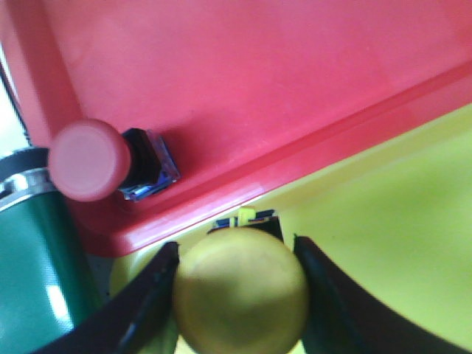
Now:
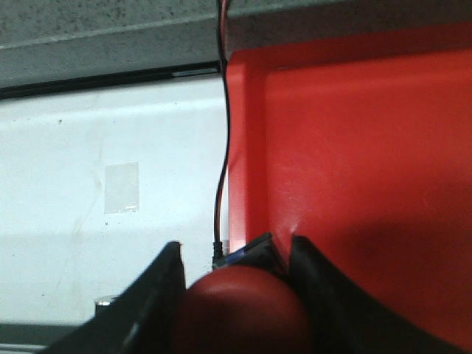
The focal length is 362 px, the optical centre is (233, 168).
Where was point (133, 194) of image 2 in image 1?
out of view
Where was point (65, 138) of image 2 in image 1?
out of view
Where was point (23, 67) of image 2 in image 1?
out of view
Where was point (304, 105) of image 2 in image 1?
out of view
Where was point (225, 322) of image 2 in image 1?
moved
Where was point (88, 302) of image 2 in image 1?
out of view
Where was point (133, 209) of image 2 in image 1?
out of view
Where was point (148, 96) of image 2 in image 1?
out of view
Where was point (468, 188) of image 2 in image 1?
out of view
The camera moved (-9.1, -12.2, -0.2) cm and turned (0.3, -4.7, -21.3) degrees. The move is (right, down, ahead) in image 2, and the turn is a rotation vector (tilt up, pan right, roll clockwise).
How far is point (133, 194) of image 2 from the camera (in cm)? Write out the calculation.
Match in image 1: out of view, so can't triangulate
Estimated depth ≈ 30.1 cm
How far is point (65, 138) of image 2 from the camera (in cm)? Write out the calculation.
Match in image 1: out of view, so can't triangulate
Estimated depth ≈ 32.7 cm
